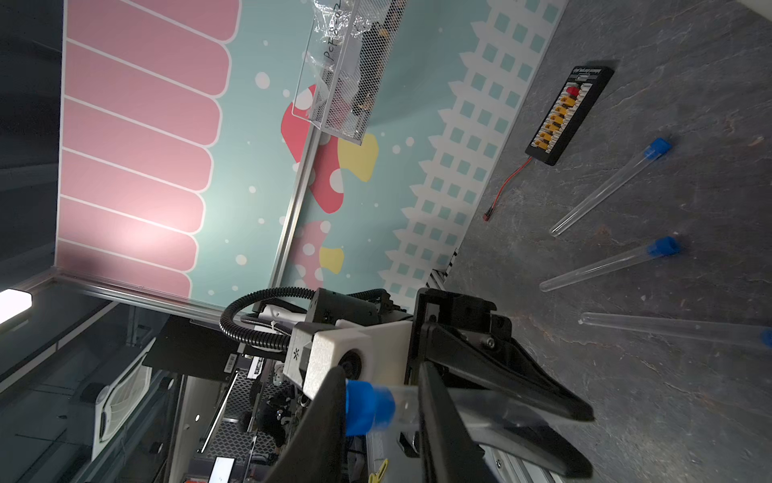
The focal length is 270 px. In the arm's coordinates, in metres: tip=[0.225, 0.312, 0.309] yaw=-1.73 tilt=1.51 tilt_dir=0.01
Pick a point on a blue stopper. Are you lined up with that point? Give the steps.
Blue stopper: at (666, 247)
Spot straight below the gripper: (392, 390)
Error right in the image ≈ 0.034 m
Error up in the image ≈ 0.167 m
Image right, in the arm's axes = (cos(yaw), sin(yaw)) = (cos(-1.73), sin(-1.73)) = (-0.159, -0.987)
Image up, in the arm's axes = (-sin(yaw), cos(yaw)) = (0.987, -0.159)
Move = error right · image right + error up · image up = 0.034 · (-0.159, -0.987) + 0.167 · (0.987, -0.159) = (0.159, -0.060) m
Goal = tip + move = (0.225, 0.312) + (0.159, -0.060) = (0.384, 0.252) m
Distance to move = √(0.159² + (-0.060)²) = 0.170 m
Lined up (within 0.02 m)? 0.170 ≥ 0.02, so no
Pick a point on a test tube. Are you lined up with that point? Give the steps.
Test tube: at (660, 146)
Spot straight below the gripper: (392, 390)
Error right in the image ≈ 0.103 m
Error up in the image ≈ 0.253 m
Image right, in the arm's axes = (cos(yaw), sin(yaw)) = (cos(-1.73), sin(-1.73)) = (-0.159, -0.987)
Image up, in the arm's axes = (-sin(yaw), cos(yaw)) = (0.987, -0.159)
Move = error right · image right + error up · image up = 0.103 · (-0.159, -0.987) + 0.253 · (0.987, -0.159) = (0.233, -0.142) m
Goal = tip + move = (0.225, 0.312) + (0.233, -0.142) = (0.458, 0.170) m
Distance to move = √(0.233² + (-0.142)²) = 0.273 m
Lined up (within 0.02 m)? 0.273 ≥ 0.02, so no
